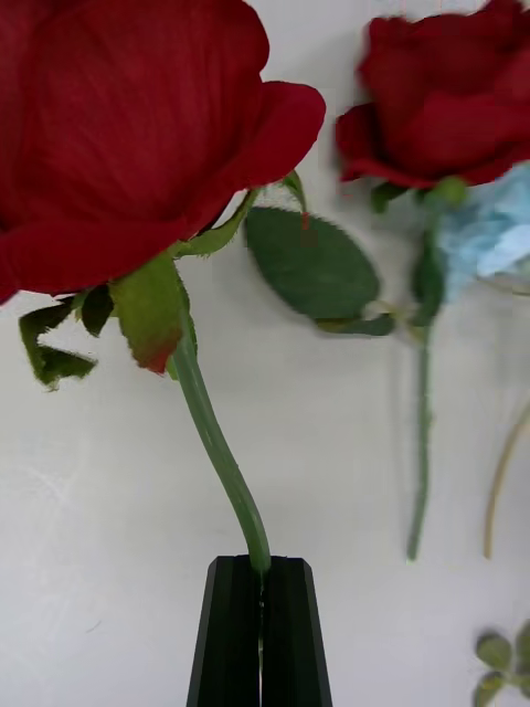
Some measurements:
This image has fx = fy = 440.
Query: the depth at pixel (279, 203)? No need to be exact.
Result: 0.21m
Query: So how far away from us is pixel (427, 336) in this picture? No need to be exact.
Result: 0.25m
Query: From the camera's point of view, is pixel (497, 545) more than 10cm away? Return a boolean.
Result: True
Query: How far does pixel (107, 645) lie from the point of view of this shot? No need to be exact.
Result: 0.25m
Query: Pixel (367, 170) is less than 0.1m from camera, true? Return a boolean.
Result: False
